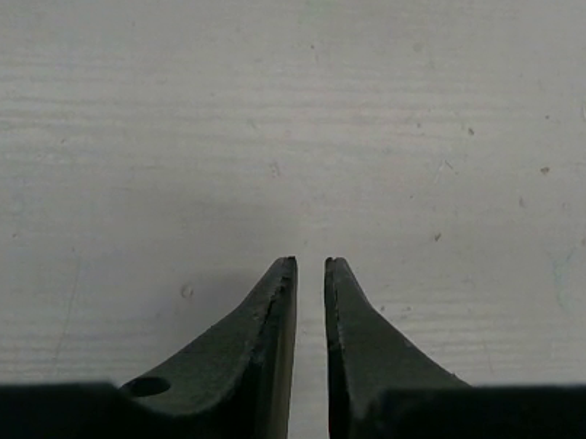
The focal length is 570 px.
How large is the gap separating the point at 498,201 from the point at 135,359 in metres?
0.133

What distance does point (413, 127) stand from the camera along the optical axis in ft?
0.638

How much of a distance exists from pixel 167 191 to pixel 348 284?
0.267 feet

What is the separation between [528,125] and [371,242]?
0.244 ft

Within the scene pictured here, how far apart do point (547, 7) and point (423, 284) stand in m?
0.115

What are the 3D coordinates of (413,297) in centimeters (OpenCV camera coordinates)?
(4.2, 2.7, 19.6)

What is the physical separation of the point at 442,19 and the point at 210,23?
0.269ft

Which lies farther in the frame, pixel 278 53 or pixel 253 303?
pixel 278 53

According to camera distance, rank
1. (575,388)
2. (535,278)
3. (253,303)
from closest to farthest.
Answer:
(575,388), (253,303), (535,278)

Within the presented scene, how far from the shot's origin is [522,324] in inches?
8.00

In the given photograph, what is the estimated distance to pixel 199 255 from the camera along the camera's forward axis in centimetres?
18.4

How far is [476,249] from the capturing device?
0.655 ft

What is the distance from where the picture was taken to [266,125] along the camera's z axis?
0.186m

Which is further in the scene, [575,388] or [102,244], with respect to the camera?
[102,244]

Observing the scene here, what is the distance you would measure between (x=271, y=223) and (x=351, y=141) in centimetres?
3.8

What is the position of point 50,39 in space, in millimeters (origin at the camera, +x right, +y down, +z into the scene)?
(-74, -55, 175)

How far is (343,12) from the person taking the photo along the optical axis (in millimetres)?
189

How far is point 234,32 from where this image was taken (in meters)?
0.184

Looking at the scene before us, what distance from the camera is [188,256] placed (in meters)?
0.183

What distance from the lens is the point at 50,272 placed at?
17.7cm

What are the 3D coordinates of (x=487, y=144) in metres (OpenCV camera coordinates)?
(0.071, -0.027, 0.199)

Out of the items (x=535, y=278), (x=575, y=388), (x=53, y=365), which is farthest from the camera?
(x=535, y=278)
